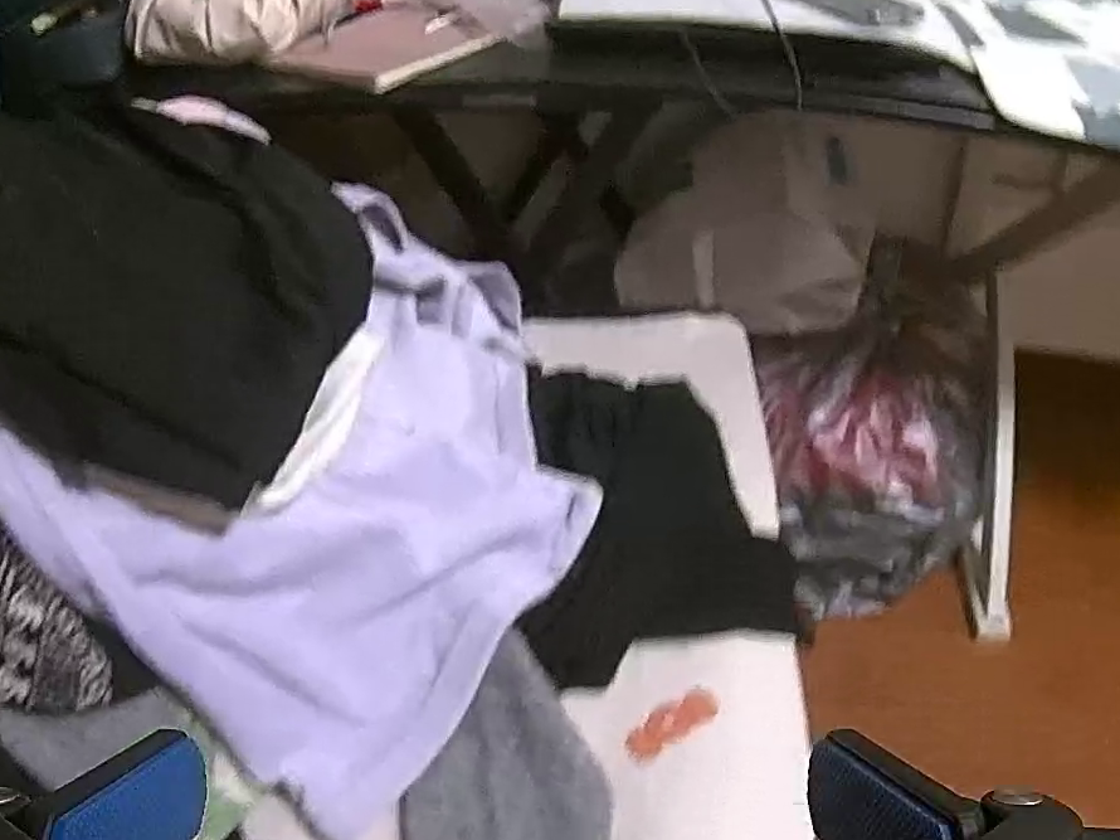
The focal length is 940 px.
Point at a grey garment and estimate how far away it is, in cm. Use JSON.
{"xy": [509, 831], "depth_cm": 51.4}
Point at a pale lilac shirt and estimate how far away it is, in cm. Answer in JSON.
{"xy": [361, 569], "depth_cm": 54.5}
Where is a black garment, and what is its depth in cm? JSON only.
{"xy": [73, 291], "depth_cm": 45.8}
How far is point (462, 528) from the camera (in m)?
0.570
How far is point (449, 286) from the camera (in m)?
0.702
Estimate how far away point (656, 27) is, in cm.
71.3
